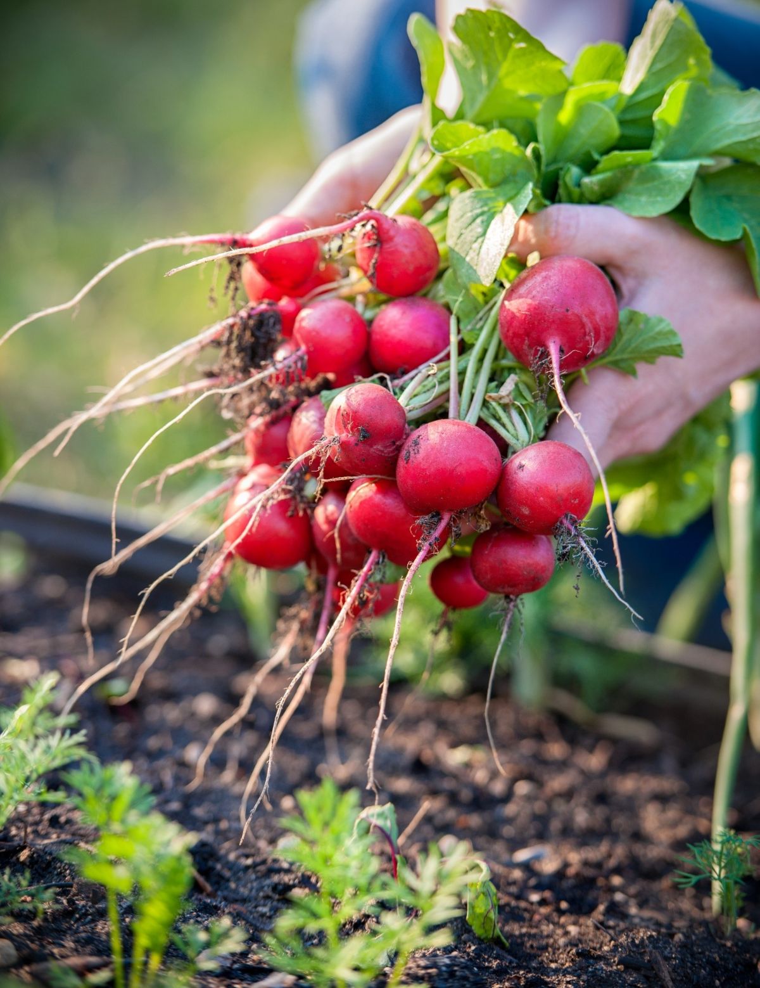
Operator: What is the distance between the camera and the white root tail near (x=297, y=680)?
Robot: Depth: 36.1 cm.
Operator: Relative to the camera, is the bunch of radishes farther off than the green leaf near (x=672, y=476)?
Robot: no
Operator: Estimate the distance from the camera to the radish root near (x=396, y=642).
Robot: Depth: 33.2 cm.
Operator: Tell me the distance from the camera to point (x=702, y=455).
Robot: I'd say 45.4 cm.
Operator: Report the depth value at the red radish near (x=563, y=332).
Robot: About 34.7 cm from the camera.
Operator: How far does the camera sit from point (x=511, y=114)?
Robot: Maybe 39.2 cm.
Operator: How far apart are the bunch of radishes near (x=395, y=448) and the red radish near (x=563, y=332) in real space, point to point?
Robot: Looks like 5.6 cm.
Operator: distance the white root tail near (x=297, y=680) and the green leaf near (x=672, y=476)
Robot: I'd say 17.2 cm.
